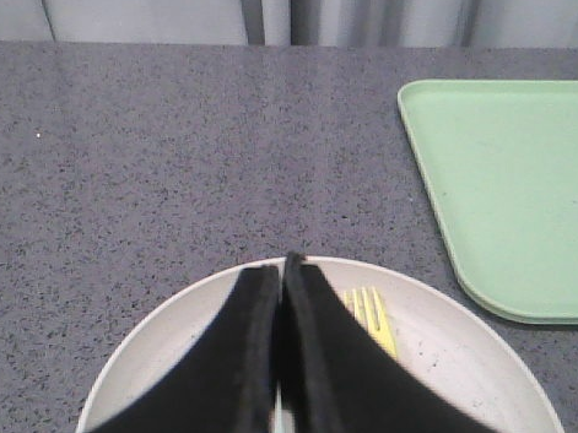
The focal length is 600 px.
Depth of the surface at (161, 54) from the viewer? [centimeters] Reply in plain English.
Seen from the camera, the surface at (161, 54) lies at a depth of 57.7 cm.

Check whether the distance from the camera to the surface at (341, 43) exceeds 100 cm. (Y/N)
N.

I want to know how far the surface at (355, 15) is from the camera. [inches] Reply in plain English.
The surface at (355, 15) sits 23.6 in from the camera.

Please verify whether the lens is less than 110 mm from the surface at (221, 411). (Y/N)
Y.

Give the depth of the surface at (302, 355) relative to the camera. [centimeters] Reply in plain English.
From the lens, the surface at (302, 355) is about 8.9 cm away.

